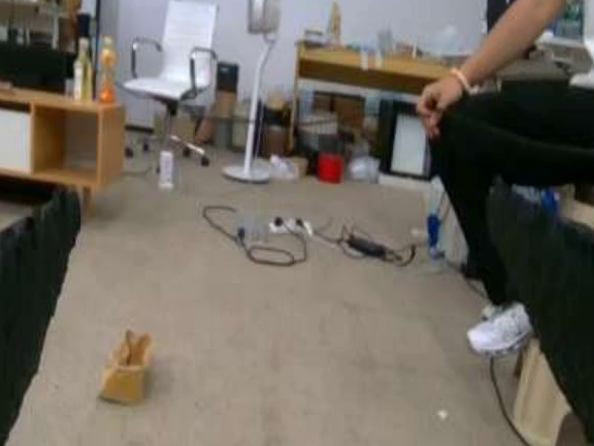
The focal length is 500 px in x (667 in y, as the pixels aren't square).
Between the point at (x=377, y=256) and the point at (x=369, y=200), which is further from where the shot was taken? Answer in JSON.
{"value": "point at (x=369, y=200)"}
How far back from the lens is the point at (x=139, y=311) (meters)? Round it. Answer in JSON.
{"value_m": 1.4}
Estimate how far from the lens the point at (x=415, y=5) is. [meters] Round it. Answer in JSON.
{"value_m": 4.6}
